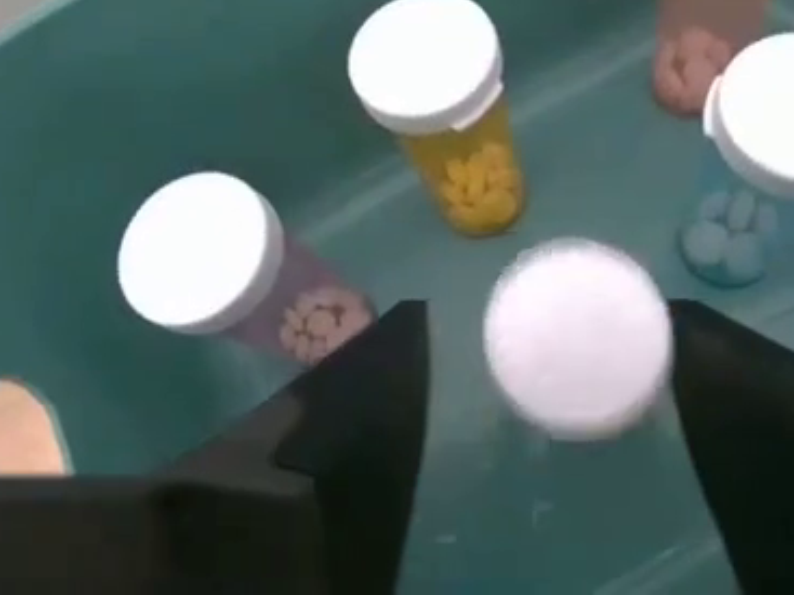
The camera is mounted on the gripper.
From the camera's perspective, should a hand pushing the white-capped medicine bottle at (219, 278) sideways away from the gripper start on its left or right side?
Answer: right
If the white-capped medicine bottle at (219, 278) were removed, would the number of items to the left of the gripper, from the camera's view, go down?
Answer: yes
